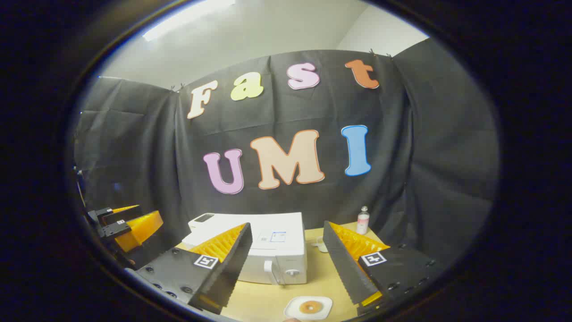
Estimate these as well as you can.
(1) is the bottle seen at (363, 220) more distant from the lens than the round knob seen at (291, 272)
(Y/N)
Solution: Y
(2) does the microwave oven seen at (268, 250) sit closer to the lens than the spot at pixel (357, 215) does
(Y/N)
Solution: Y
(3) Report the depth value at the spot at pixel (202, 220).
Solution: approx. 56.6 centimeters
(4) what is distance of the spot at pixel (397, 148) to the camera
Solution: approx. 65.3 centimeters
